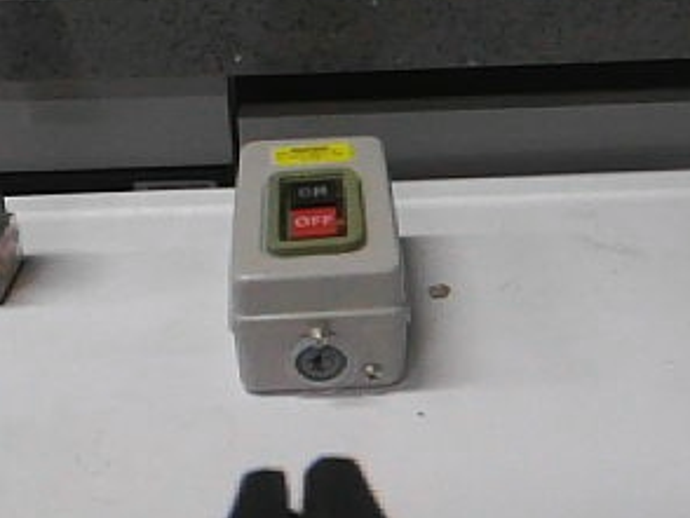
nearest to cam (the spot at pixel (212, 481)|the spot at pixel (400, 116)): spot at pixel (212, 481)
the spot at pixel (578, 432) distance to camera (mm): 358
estimated 3D distance, the spot at pixel (578, 80) to the spot at pixel (268, 200) (mm): 167
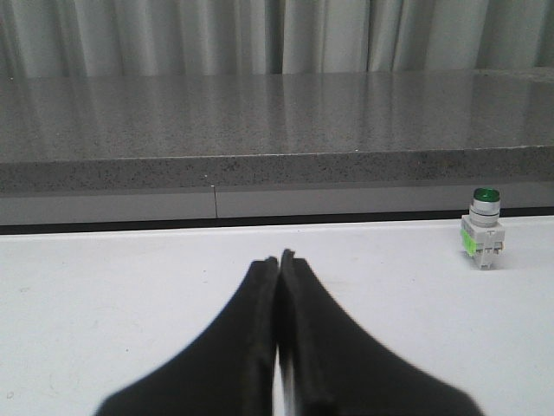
nearest to cam (the spot at pixel (79, 224)|the spot at pixel (341, 68)): spot at pixel (79, 224)
the spot at pixel (454, 57) distance to camera (mm): 1120
estimated 3D distance, the spot at pixel (129, 287) to the spot at pixel (79, 224) (mm): 154
